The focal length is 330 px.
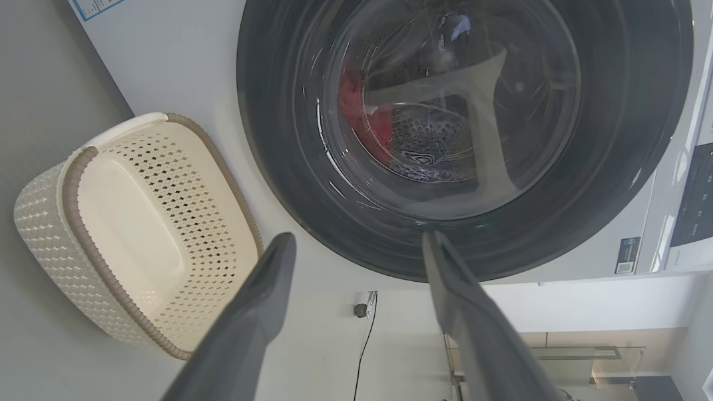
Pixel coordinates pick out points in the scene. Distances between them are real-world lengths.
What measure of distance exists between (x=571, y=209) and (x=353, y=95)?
0.31 metres

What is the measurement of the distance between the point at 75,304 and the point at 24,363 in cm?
7.9

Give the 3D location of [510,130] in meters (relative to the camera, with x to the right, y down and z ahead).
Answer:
(0.199, -0.091, 0.420)

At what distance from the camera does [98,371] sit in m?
0.43

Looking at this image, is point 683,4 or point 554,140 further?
point 554,140

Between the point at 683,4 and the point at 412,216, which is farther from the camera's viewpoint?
the point at 412,216

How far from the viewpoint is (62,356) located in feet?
1.26

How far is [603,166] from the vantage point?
365mm

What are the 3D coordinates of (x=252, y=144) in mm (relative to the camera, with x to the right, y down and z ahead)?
(-136, -74, 425)

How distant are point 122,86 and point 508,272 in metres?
0.60

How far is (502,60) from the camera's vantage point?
0.39 meters

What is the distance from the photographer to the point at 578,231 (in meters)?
0.40

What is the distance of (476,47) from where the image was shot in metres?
0.39

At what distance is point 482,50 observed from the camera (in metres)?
0.39

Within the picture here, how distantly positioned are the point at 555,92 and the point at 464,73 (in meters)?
0.11

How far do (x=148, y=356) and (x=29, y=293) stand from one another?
218mm

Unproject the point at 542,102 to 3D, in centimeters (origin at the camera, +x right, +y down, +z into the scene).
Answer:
(22.3, -11.8, 38.8)

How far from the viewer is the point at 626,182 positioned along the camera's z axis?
0.35 metres

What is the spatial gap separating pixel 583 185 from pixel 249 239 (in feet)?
1.53

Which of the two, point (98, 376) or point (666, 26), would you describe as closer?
point (666, 26)

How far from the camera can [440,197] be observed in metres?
0.48
